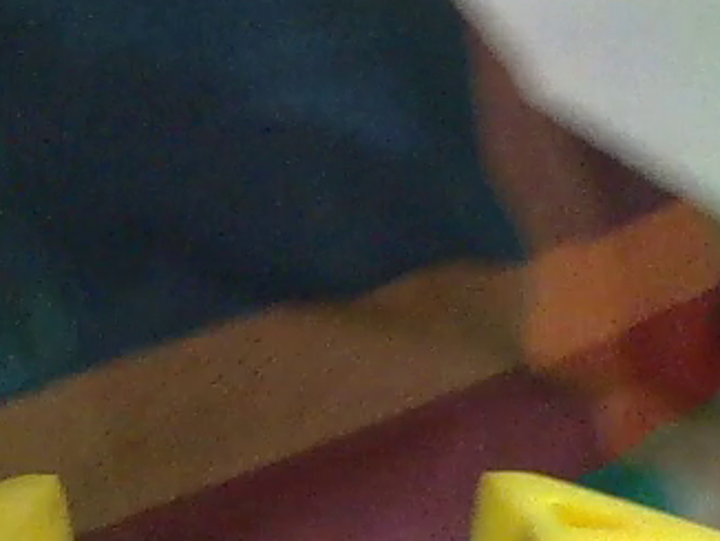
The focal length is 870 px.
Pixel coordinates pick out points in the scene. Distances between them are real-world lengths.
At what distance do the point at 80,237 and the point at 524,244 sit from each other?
14.3 cm

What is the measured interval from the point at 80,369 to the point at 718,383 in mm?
218

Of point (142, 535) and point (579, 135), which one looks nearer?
point (142, 535)

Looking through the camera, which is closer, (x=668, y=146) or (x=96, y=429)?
(x=96, y=429)

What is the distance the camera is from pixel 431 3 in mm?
272

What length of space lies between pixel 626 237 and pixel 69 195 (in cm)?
19.0

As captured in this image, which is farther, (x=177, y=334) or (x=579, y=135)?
(x=579, y=135)

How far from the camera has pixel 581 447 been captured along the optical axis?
0.953 feet

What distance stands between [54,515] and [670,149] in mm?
291

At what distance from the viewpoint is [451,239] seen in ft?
0.90

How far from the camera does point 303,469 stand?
0.24m

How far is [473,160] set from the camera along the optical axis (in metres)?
0.28

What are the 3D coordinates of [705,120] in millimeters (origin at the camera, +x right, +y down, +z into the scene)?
(129, -57, 339)

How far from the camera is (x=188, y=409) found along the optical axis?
9.00 inches

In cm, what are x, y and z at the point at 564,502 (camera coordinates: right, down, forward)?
(1.9, 2.2, 8.7)

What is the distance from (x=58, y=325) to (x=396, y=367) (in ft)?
0.33

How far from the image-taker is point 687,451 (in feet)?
1.00

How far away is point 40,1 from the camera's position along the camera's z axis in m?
0.21

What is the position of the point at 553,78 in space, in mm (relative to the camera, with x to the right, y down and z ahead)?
(65, -66, 302)

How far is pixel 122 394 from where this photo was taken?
22.1 cm

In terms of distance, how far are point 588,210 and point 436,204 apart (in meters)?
0.06
